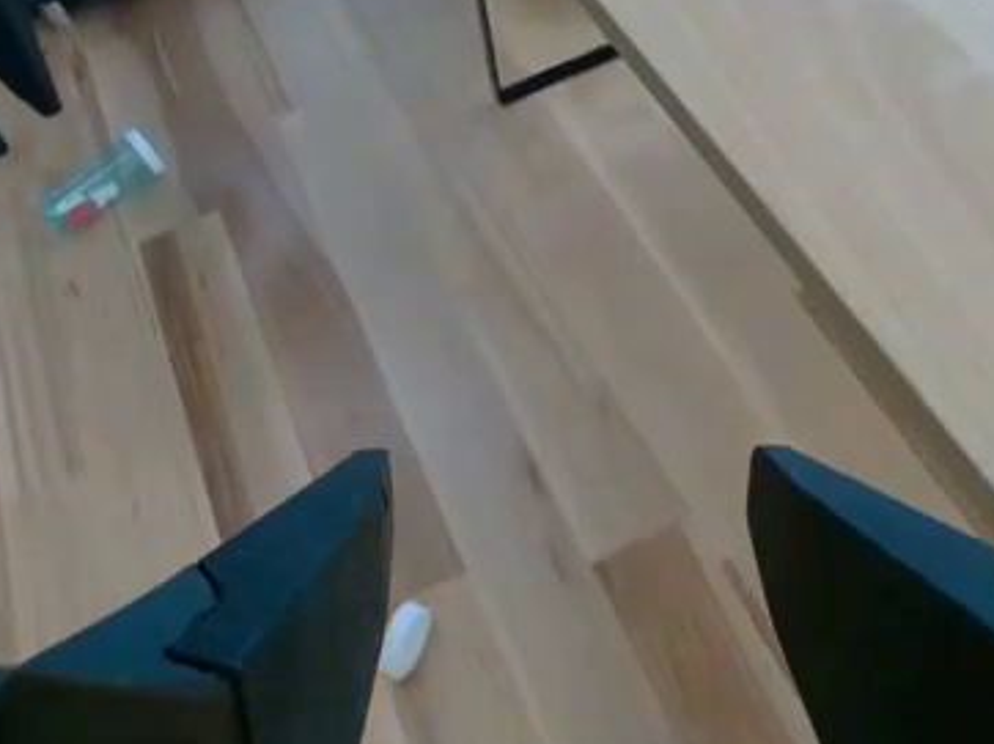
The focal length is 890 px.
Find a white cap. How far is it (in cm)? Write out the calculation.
Location: (407, 632)
Edges: (391, 679), (417, 601)
Span in the image = sqrt((417 - 391)^2 + (679 - 601)^2) = 82 px
Real span: about 3.0 cm
Distance = focal length * real span / span in the image = 890 * 3.0 / 82 = 32.6 cm
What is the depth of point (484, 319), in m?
0.402
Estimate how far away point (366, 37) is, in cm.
51.0
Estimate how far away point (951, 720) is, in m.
0.067
